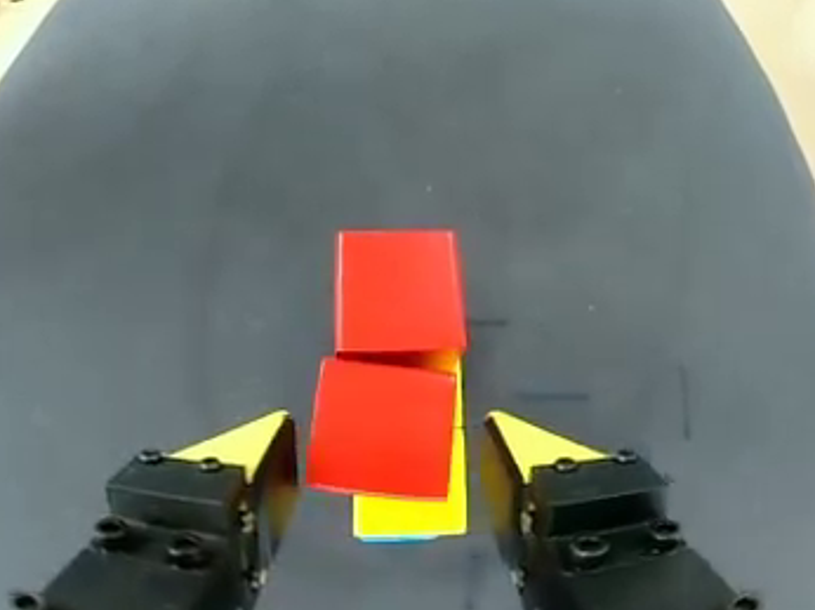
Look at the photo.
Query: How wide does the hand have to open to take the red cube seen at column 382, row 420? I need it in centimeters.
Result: 3.0 centimetres wide.
